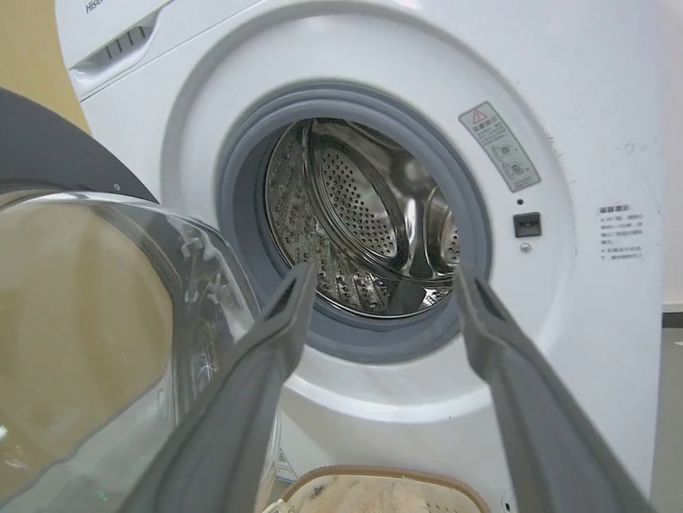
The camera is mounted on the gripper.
From where this photo was taken, how far away is the surface at column 81, row 68?
Options: 20.9 centimeters | 206.9 centimeters | 44.8 centimeters | 96.3 centimeters
Answer: 44.8 centimeters
Could you estimate how far the surface at column 228, row 38 is from the camera?
Options: 33.7 centimeters | 54.1 centimeters
Answer: 33.7 centimeters
Checking: how far is the surface at column 631, row 304 from my camera right now?
Options: 17.6 centimeters | 26.6 centimeters
Answer: 26.6 centimeters
Which one is closer to the lens, the surface at column 459, row 177 or the surface at column 299, row 422, in this image?
Options: the surface at column 299, row 422 | the surface at column 459, row 177
Answer: the surface at column 459, row 177
Are the camera and the surface at column 648, row 421 separated by more than 10 centimeters?
Options: No | Yes
Answer: Yes
depth of the surface at column 672, row 448
Options: 49.3 centimeters | 302.4 centimeters | 90.3 centimeters | 165.2 centimeters
Answer: 49.3 centimeters
